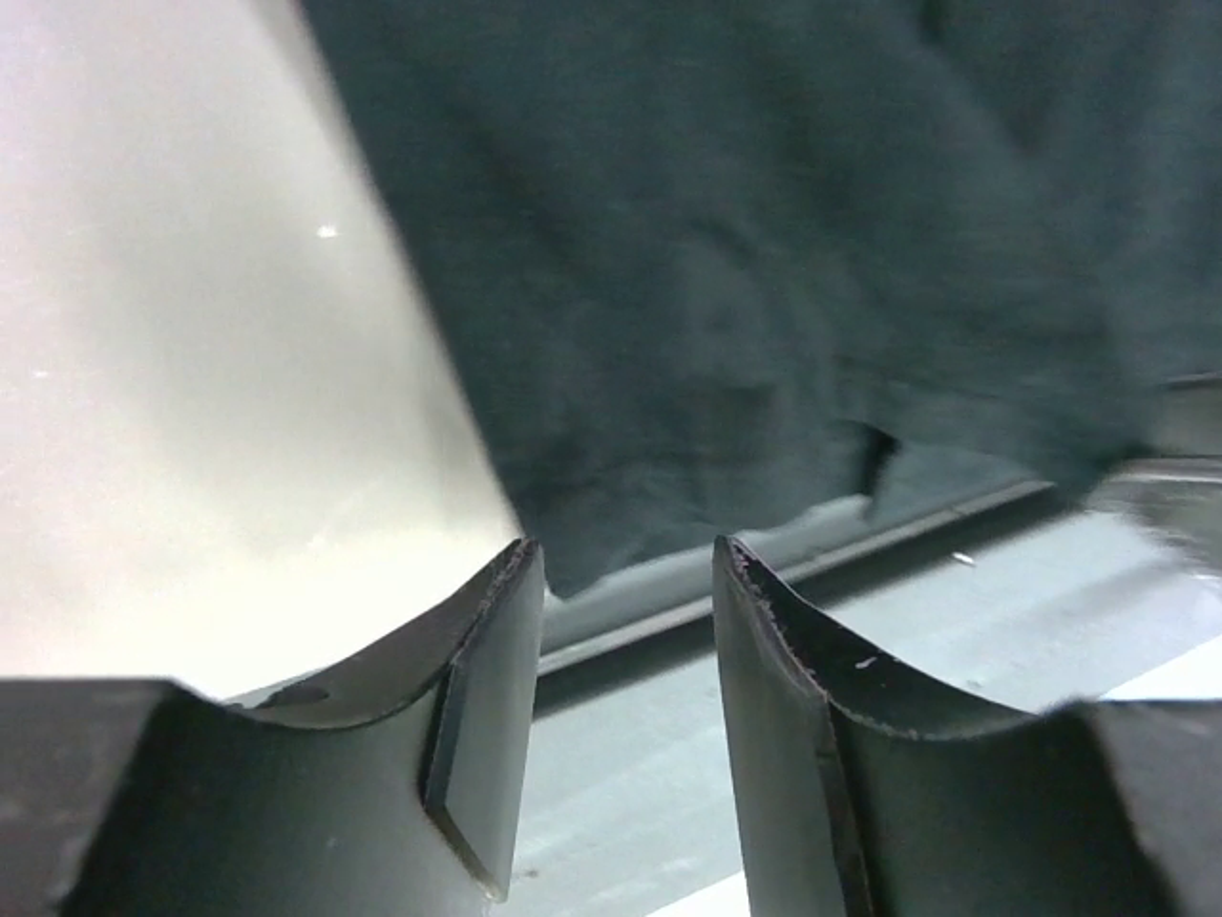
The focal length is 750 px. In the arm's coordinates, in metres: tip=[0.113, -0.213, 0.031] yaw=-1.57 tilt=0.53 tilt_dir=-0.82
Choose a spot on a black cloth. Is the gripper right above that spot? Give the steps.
Black cloth: at (722, 239)
Going straight down, the gripper lands at: (600, 519)
Offset right in the picture ≈ 0.026 m
Offset up in the picture ≈ 0.057 m
Picture right, in the arm's axes = (cos(yaw), sin(yaw)) = (cos(-1.57), sin(-1.57)) = (0.001, -1.000)
Picture up, in the arm's axes = (-sin(yaw), cos(yaw)) = (1.000, 0.001)
Move = offset right × picture right + offset up × picture up = 0.026 × (0.001, -1.000) + 0.057 × (1.000, 0.001) = (0.057, -0.026) m
Goal = tip + move = (0.113, -0.213) + (0.057, -0.026) = (0.170, -0.239) m
Distance to move = √(0.057² + (-0.026)²) = 0.063 m
Lined up (within 0.02 m)? 0.063 ≥ 0.02, so no
